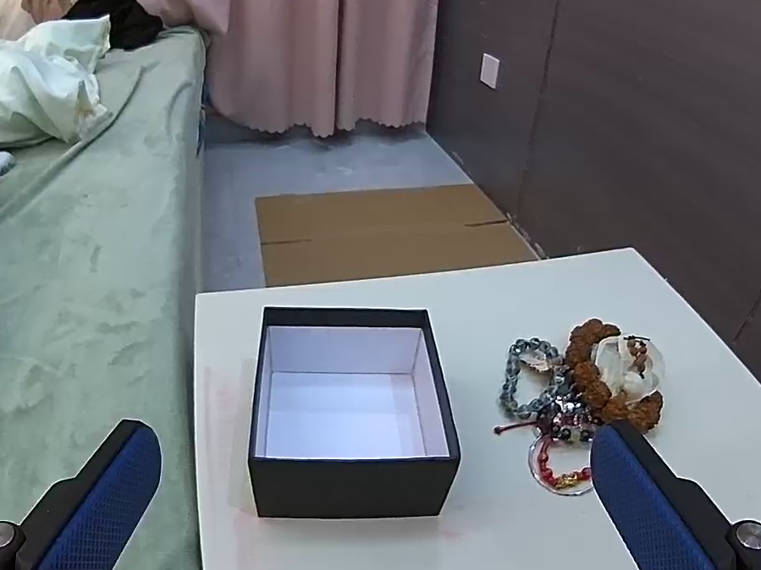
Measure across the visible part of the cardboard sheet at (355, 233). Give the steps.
Physical size ≈ 66.7 cm
Endpoints: (260, 242), (507, 221)
Size in the image = √((507 − 260)² + (242 − 221)²) = 248 px
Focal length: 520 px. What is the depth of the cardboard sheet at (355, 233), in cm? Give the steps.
Depth = focal length × physical size ÷ size in the image = 520 × 66.7 ÷ 248 = 139.9 cm
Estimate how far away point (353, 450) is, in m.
0.302
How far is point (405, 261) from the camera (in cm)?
123.1
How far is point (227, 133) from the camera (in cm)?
172.4
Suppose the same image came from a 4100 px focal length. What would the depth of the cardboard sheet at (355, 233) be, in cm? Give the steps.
Depth = focal length × physical size ÷ size in the image = 4100 × 66.7 ÷ 248 = 1102.7 cm
